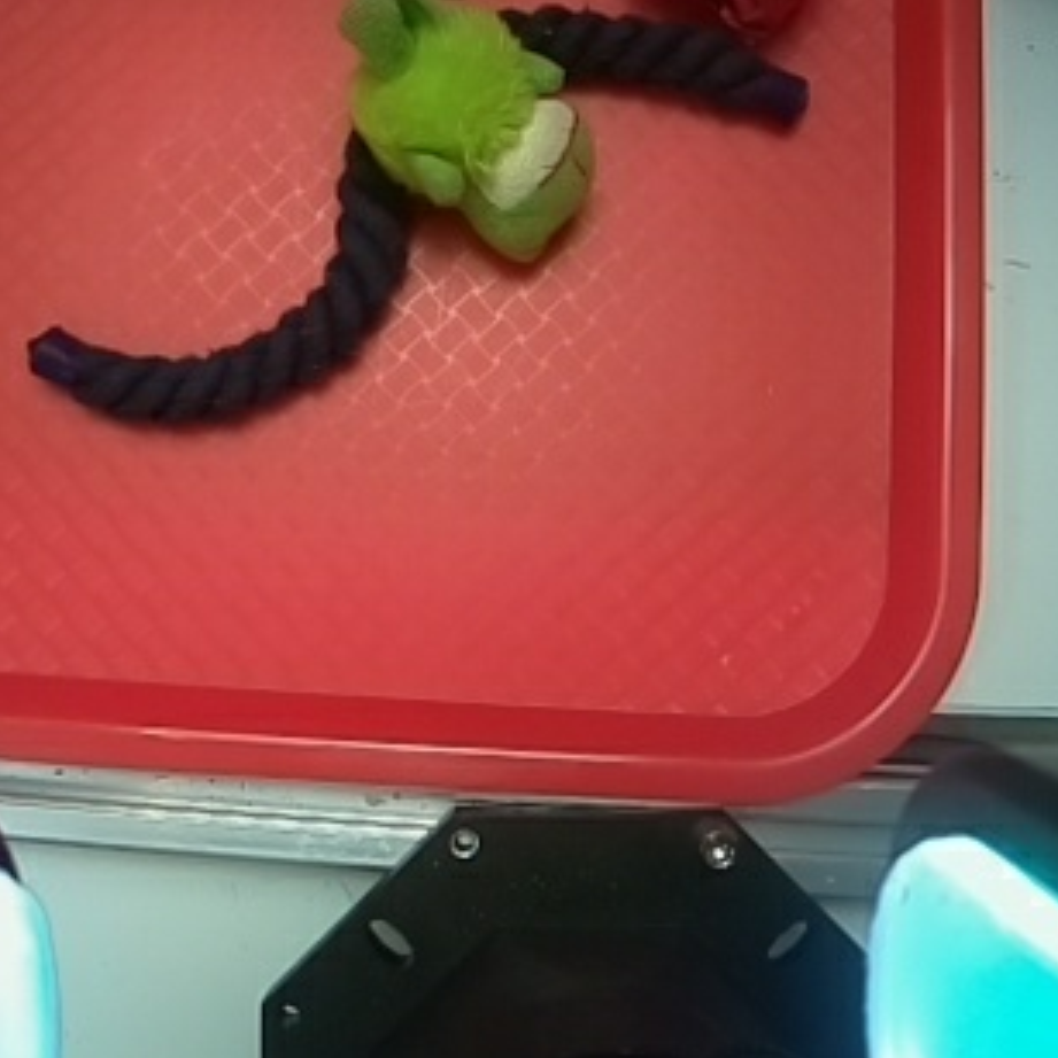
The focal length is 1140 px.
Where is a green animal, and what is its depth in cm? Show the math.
Position in the image: (453, 108)
Opposite edges: (399, 182), (515, 41)
Apparent size = sqrt((515 - 399)^2 + (182 - 41)^2) = 183 px
Real size: about 4.2 cm
Distance = focal length * real size / apparent size = 1140 * 4.2 / 183 = 26.2 cm
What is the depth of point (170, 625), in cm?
28.6
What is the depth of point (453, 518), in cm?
28.7
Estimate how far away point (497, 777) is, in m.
0.270
